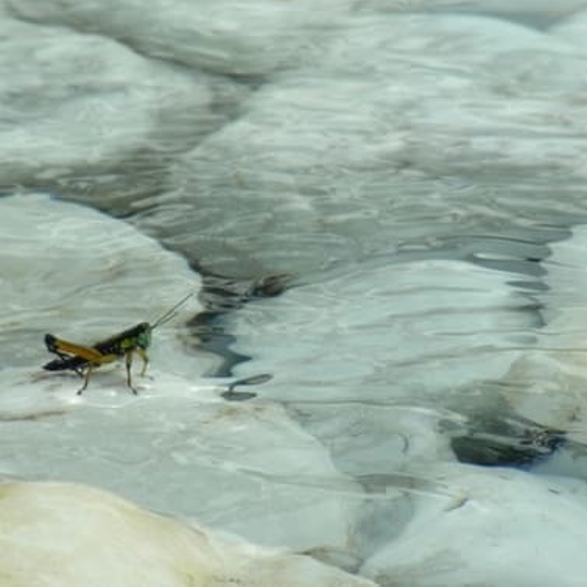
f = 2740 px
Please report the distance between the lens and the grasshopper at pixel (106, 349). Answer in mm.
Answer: 505
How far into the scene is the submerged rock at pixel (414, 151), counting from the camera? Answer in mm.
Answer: 630
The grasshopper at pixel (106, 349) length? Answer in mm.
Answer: 31
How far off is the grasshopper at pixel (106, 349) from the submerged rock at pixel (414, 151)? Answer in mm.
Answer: 145
